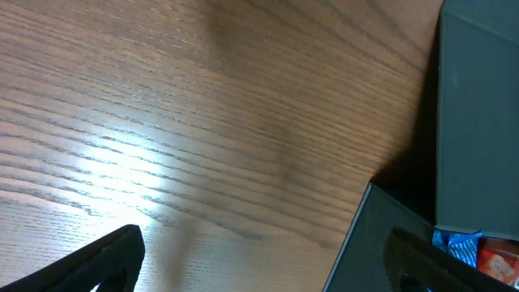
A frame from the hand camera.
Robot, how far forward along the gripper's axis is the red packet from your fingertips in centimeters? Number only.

11.1

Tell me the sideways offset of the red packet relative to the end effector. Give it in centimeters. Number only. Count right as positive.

22.9

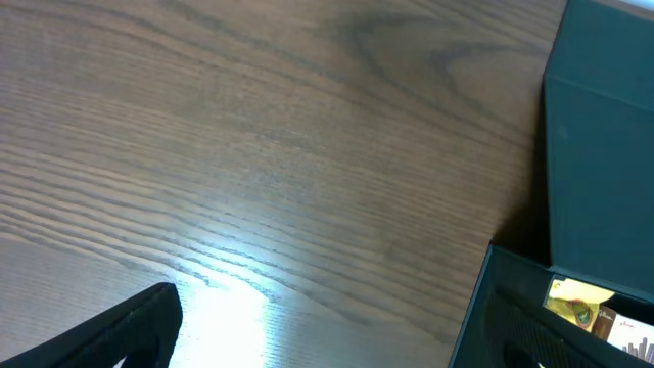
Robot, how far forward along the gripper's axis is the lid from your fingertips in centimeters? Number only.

25.4

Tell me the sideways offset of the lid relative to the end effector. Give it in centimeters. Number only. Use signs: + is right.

25.2

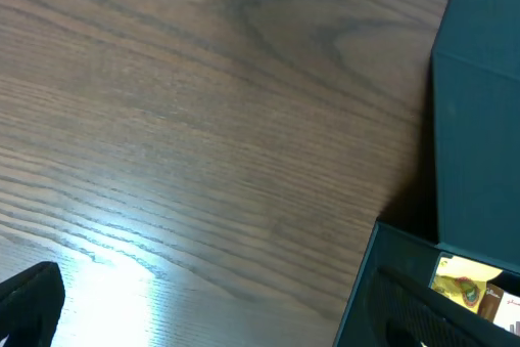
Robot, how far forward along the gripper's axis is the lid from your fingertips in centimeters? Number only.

25.0

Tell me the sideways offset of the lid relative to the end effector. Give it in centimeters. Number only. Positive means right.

25.3

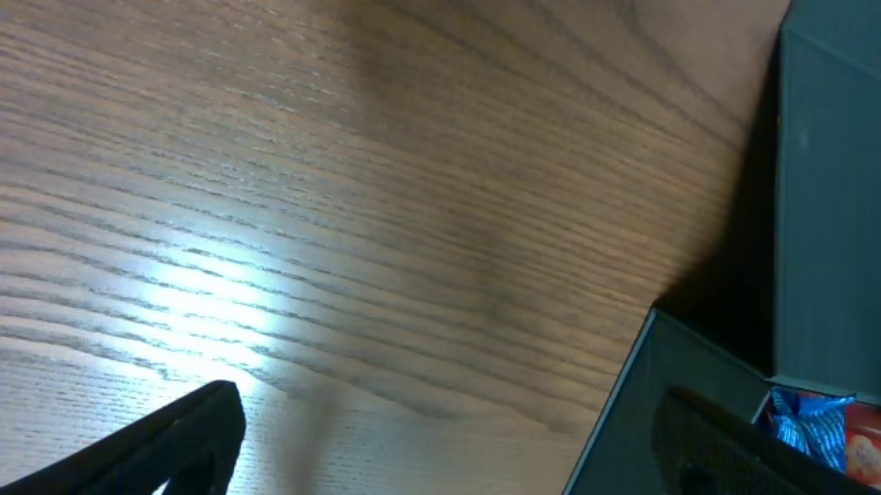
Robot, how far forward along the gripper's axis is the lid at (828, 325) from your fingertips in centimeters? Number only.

10.0

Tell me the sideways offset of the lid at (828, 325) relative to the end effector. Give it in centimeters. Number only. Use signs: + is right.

18.0

